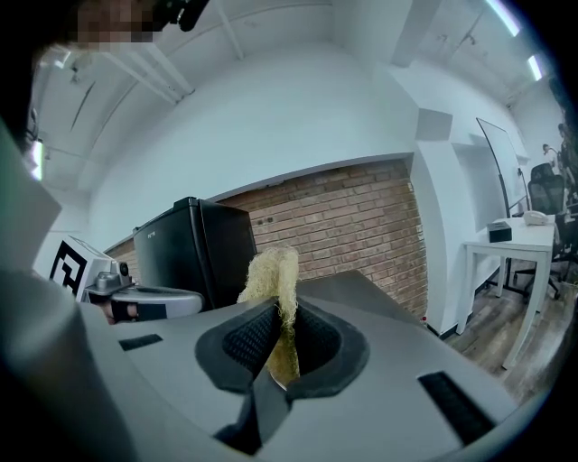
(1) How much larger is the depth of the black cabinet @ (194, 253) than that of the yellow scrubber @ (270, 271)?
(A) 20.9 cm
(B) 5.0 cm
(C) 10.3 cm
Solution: A
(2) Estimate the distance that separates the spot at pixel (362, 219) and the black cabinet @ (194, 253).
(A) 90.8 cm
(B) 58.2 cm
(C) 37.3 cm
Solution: A
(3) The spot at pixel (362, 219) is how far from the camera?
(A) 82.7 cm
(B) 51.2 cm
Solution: A
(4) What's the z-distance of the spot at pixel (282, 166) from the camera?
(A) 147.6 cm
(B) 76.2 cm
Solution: B
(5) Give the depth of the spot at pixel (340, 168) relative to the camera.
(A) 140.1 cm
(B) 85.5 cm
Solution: B
